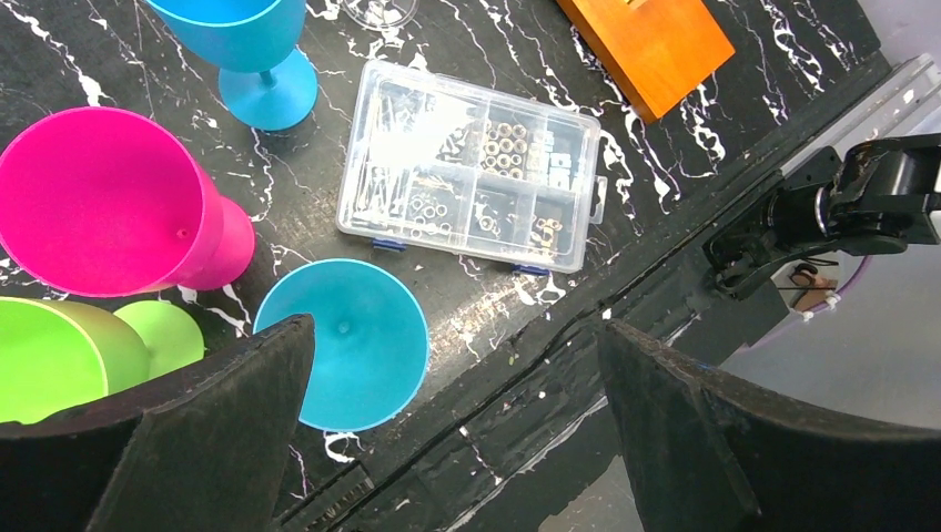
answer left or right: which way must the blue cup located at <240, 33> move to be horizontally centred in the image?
right
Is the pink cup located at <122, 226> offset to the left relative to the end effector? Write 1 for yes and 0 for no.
1
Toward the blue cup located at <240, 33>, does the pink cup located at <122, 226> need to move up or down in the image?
up
